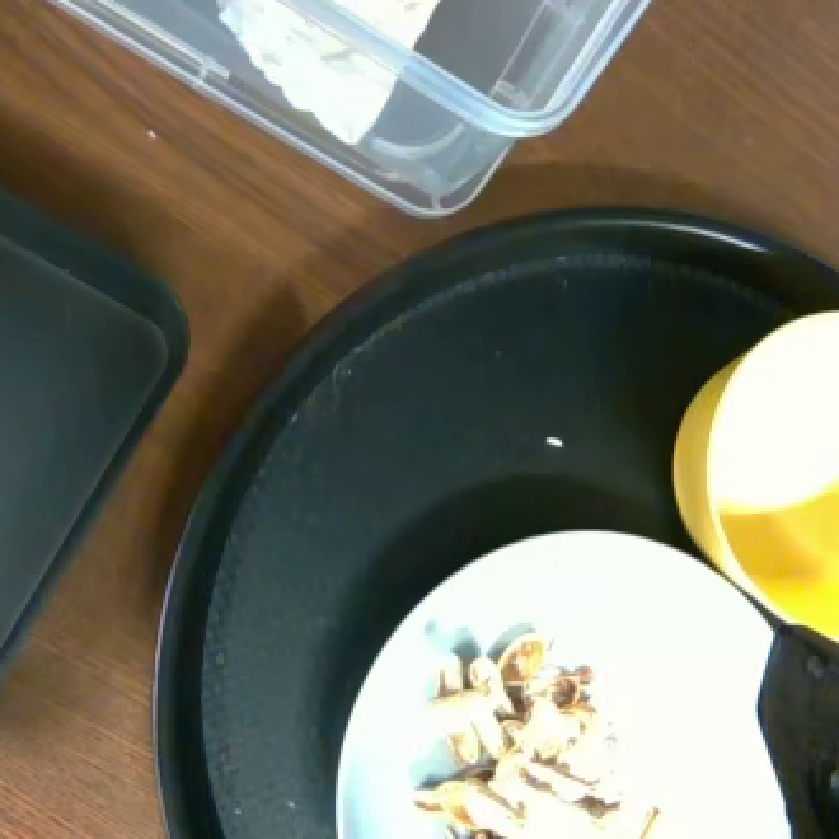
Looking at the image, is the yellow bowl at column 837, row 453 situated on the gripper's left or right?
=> Right.
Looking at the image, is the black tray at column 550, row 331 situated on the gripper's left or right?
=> Right.
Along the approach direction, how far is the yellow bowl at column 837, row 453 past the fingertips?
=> Around 0.226 m.
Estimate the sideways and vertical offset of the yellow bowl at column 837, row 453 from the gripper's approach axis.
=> Right: 0.197 m; down: 0.105 m.
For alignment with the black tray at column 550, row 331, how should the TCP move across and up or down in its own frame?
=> Right: 0.074 m; down: 0.056 m.
